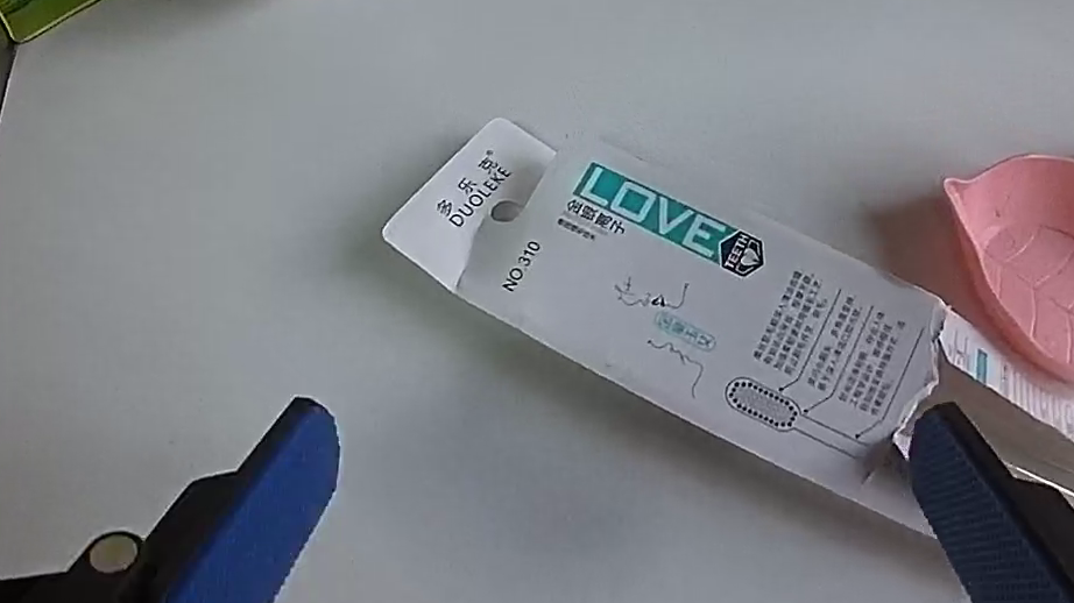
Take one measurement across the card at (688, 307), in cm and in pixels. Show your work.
Real span: about 5.2 cm
Edges: (643, 399), (739, 206)
Span in pixels = sqrt((739 - 643)^2 + (399 - 206)^2) = 216 px
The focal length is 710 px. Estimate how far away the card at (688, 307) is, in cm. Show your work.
Depth = focal length * real span / span in pixels = 710 * 5.2 / 216 = 17.1 cm
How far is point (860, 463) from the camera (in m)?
0.151
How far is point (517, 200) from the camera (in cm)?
19.0
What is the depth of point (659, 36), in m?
0.230
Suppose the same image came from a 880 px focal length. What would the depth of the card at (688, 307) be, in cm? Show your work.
Depth = focal length * real span / span in pixels = 880 * 5.2 / 216 = 21.2 cm
